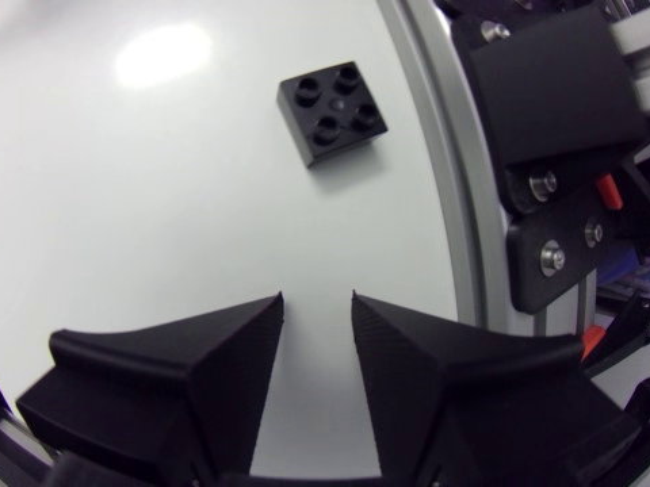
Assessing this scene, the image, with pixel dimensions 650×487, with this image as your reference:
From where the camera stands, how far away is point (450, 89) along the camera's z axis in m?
0.103

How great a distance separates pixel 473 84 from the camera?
0.294 ft

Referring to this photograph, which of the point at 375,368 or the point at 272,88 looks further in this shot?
the point at 272,88

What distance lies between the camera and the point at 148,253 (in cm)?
10.9

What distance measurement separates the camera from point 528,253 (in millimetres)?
95

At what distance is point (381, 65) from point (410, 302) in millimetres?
111

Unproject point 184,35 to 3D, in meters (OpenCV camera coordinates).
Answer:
(-0.063, -0.092, 0.104)

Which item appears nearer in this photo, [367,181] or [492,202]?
[492,202]

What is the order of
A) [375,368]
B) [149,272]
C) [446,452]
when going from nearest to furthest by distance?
[446,452] < [375,368] < [149,272]

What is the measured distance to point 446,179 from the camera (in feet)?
0.412

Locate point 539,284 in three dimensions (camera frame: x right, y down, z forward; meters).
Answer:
(0.083, 0.018, 0.098)

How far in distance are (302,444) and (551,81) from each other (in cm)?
18.0

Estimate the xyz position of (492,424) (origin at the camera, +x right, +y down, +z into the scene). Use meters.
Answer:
(0.025, 0.028, 0.036)

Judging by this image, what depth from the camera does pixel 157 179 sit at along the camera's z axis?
0.352 feet

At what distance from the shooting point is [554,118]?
2.70 inches

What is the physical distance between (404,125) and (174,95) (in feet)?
0.336

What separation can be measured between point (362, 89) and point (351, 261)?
0.069 meters

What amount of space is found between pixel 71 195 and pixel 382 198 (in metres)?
0.138

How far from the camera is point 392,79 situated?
0.127m

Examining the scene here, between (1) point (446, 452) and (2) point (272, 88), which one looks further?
(2) point (272, 88)

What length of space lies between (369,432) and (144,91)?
0.193 meters

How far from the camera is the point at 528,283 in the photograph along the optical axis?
9.7cm

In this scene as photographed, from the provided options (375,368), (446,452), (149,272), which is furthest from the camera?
(149,272)
